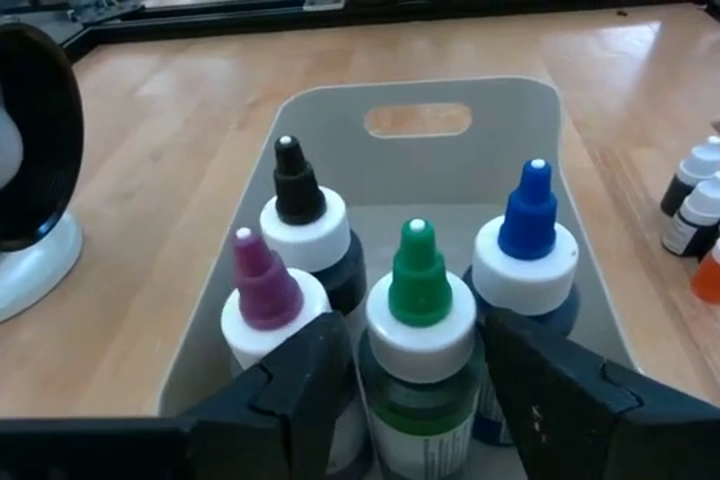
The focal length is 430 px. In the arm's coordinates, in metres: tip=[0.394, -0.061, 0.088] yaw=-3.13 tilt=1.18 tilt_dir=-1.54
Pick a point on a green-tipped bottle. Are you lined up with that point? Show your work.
Green-tipped bottle: at (418, 314)
Spot straight below the gripper: (411, 320)
Error right in the picture ≈ 0.001 m
Error up in the picture ≈ -0.006 m
Picture right, in the arm's axes = (cos(yaw), sin(yaw)) = (cos(-3.13), sin(-3.13)) = (-1.000, -0.012)
Picture up, in the arm's axes = (-sin(yaw), cos(yaw)) = (0.012, -1.000)
Move = error right × picture right + error up × picture up = 0.001 × (-1.000, -0.012) + (-0.006) × (0.012, -1.000) = (-0.001, 0.006) m
Goal = tip + move = (0.394, -0.061) + (-0.001, 0.006) = (0.393, -0.055) m
Distance to move = √((-0.001)² + 0.006²) = 0.006 m
Lined up (within 0.02 m)? 0.006 < 0.02, so yes
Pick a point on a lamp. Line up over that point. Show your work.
Lamp: at (8, 134)
Spot straight below the gripper: (411, 320)
Error right in the picture ≈ -0.196 m
Error up in the picture ≈ 0.129 m
Picture right, in the arm's axes = (cos(yaw), sin(yaw)) = (cos(-3.13), sin(-3.13)) = (-1.000, -0.012)
Picture up, in the arm's axes = (-sin(yaw), cos(yaw)) = (0.012, -1.000)
Move = error right × picture right + error up × picture up = -0.196 × (-1.000, -0.012) + 0.129 × (0.012, -1.000) = (0.198, -0.127) m
Goal = tip + move = (0.394, -0.061) + (0.198, -0.127) = (0.592, -0.188) m
Distance to move = √(0.198² + (-0.127)²) = 0.235 m
Already lined up (within 0.02 m)? 0.235 ≥ 0.02, so no
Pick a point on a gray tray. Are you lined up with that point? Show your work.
Gray tray: at (422, 99)
Spot straight below the gripper: (411, 320)
Error right in the picture ≈ 0.016 m
Error up in the picture ≈ 0.154 m
Picture right, in the arm's axes = (cos(yaw), sin(yaw)) = (cos(-3.13), sin(-3.13)) = (-1.000, -0.012)
Picture up, in the arm's axes = (-sin(yaw), cos(yaw)) = (0.012, -1.000)
Move = error right × picture right + error up × picture up = 0.016 × (-1.000, -0.012) + 0.154 × (0.012, -1.000) = (-0.014, -0.154) m
Goal = tip + move = (0.394, -0.061) + (-0.014, -0.154) = (0.380, -0.215) m
Distance to move = √((-0.014)² + (-0.154)²) = 0.155 m
Lined up (within 0.02 m)? 0.155 ≥ 0.02, so no
